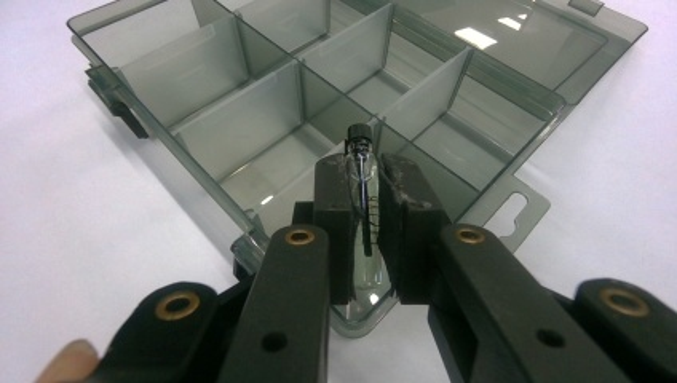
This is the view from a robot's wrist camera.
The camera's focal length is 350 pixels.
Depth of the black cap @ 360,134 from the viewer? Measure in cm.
Its depth is about 11.1 cm.
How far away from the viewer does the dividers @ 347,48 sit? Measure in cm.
About 17.3 cm.
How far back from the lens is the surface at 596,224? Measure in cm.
The depth is 16.1 cm.
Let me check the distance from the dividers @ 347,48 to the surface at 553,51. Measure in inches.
Approximately 5.7 in.
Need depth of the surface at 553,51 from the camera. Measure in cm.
I'd estimate 22.4 cm.
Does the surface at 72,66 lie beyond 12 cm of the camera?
Yes.
